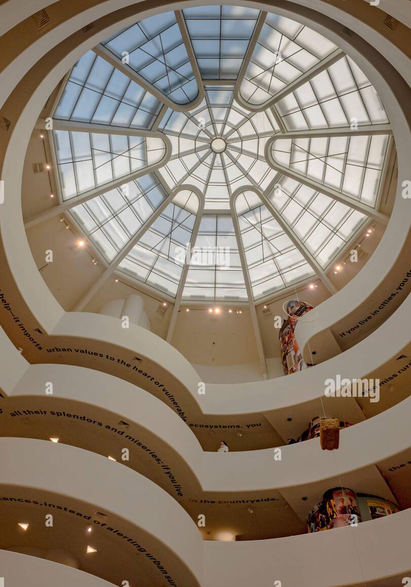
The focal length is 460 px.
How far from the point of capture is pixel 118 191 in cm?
2279

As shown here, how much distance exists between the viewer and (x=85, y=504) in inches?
505

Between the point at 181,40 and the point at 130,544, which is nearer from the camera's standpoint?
the point at 130,544

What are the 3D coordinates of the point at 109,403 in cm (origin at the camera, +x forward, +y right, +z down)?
(1576, -324, 370)

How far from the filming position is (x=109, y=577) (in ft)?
49.2

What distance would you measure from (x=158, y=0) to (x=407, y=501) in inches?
724

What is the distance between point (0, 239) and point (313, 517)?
47.3 ft

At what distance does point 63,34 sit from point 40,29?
613 mm

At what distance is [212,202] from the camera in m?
24.2

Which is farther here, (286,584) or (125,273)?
(125,273)

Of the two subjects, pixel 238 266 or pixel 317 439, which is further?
pixel 238 266

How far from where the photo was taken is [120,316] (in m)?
22.6

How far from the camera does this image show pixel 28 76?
517 inches

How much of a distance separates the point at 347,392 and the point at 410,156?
29.3ft

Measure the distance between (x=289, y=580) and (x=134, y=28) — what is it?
61.6 feet

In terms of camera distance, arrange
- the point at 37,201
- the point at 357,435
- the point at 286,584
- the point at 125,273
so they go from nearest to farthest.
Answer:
the point at 286,584 < the point at 357,435 < the point at 37,201 < the point at 125,273

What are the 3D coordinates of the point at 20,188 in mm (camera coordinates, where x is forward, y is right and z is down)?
(16077, -6480, -3653)

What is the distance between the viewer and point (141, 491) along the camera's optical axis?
13.8 m

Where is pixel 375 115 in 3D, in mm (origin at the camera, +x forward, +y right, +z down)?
(18069, 6679, -6995)

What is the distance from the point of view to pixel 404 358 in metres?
17.2

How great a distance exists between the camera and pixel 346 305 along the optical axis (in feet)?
65.6

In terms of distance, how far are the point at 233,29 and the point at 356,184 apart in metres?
8.51

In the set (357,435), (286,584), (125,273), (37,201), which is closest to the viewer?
(286,584)
